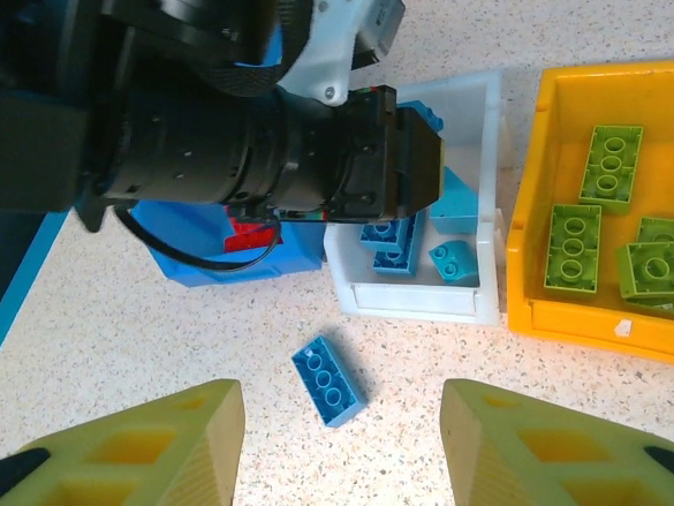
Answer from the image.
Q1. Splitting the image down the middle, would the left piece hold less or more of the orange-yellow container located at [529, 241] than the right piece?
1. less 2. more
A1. 1

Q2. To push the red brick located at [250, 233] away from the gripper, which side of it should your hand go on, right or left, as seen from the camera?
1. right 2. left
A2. 1

